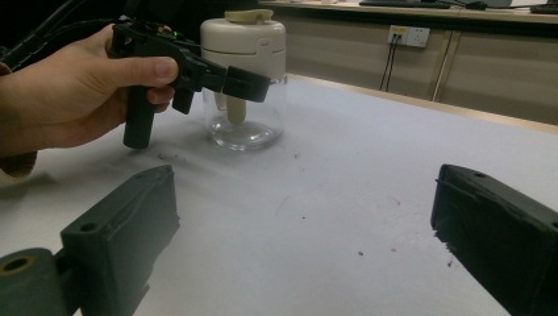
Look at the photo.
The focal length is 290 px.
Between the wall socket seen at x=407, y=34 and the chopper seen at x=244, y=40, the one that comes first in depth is the chopper.
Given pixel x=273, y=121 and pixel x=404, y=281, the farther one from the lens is pixel x=273, y=121.
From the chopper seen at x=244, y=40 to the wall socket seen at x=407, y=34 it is 129 centimetres.
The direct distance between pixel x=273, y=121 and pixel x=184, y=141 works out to 10 centimetres.
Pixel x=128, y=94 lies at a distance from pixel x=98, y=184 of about 8 centimetres.
